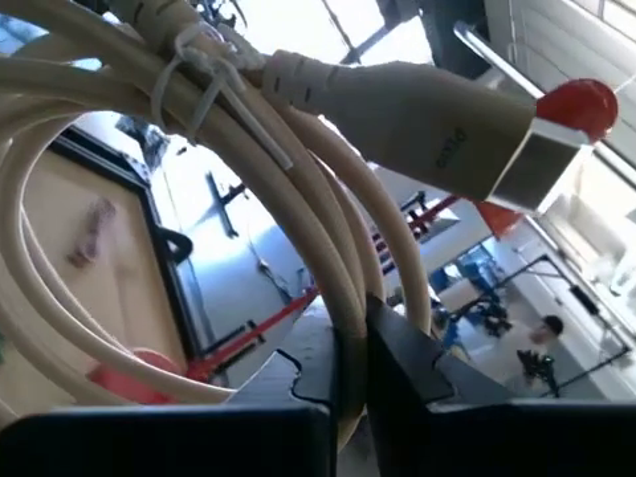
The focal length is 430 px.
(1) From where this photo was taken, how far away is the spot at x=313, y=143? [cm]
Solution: 9.6 centimeters
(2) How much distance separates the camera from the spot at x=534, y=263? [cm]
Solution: 386.6 centimeters
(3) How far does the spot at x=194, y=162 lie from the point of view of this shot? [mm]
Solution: 3881 millimeters
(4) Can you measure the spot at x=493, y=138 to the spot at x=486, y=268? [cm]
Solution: 397.2 centimeters
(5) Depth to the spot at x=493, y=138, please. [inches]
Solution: 3.3 inches
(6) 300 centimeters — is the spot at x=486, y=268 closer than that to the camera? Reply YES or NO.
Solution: NO
